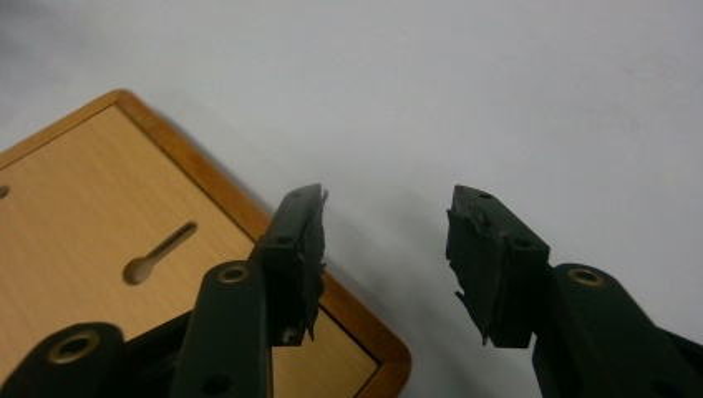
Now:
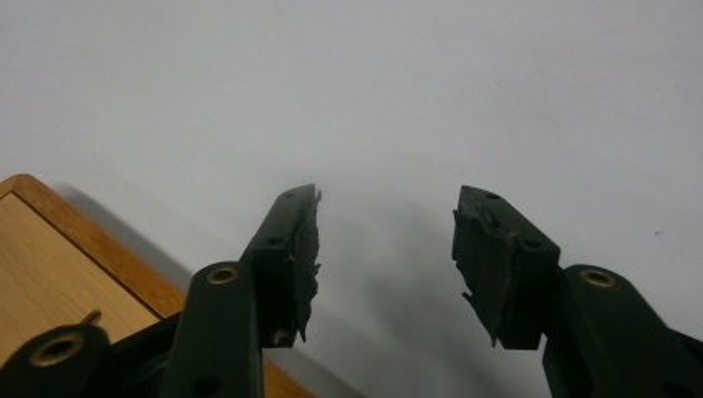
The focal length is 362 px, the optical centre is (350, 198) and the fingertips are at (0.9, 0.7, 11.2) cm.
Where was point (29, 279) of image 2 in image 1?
[132, 184]
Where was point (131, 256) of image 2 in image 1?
[225, 179]
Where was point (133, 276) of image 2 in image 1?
[226, 197]
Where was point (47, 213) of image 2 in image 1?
[147, 128]
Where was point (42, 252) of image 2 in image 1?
[143, 161]
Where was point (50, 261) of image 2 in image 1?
[151, 171]
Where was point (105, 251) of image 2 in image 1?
[199, 170]
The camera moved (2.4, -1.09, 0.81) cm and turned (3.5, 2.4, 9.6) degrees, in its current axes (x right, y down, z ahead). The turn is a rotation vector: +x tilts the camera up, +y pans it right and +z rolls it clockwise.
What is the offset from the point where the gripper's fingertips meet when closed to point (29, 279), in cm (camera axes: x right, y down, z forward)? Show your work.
In image 1: (132, 184)
Lens distortion: small
With the camera's turn undone = (132, 184) rotated by (-3.5, -2.4, -9.6) degrees = (113, 245)
Parallax in x = 113 - 29 = 84 px
Pixels from centre = 113 - 350 = -237 px
Depth = (focal length * move right - pixels from centre * move ahead) / parallax = (362 * 2.4 - (-237) * 0.81) / 84 = (868.8 - (-191.97)) / 84 = 1060.77 / 84 = 12.6 cm
Right of the camera = (x - centre x) * depth / focal length = (29 - 350) * 12.6 / 362 = -11.2 cm
Down from the camera = (y - centre y) * depth / focal length = (279 - 198) * 12.6 / 362 = 2.8 cm
From the fingertips = (right, down, depth) - fingertips = (-11.2, 2.8, 12.6) - (0.9, 0.7, 11.2) = (-12.1, 2.1, 1.4) cm
Would the fingertips close on that exact spot? no
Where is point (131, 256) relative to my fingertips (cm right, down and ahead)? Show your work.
In image 1: (225, 179)
Lens distortion: small
With the camera's turn undone = (225, 179) rotated by (-3.5, -2.4, -9.6) degrees = (208, 224)
Parallax in x = 208 - 131 = 77 px
Pixels from centre = 208 - 350 = -142 px
Depth = (focal length * move right - pixels from centre * move ahead) / parallax = (362 * 2.4 - (-142) * 0.81) / 77 = (868.8 - (-115.02)) / 77 = 983.82 / 77 = 12.8 cm
Right of the camera = (x - centre x) * depth / focal length = (131 - 350) * 12.8 / 362 = -7.7 cm
Down from the camera = (y - centre y) * depth / focal length = (256 - 198) * 12.8 / 362 = 2.1 cm
From the fingertips = (right, down, depth) - fingertips = (-7.7, 2.1, 12.8) - (0.9, 0.7, 11.2) = (-8.6, 1.4, 1.6) cm
Would the fingertips close on that exact spot? no
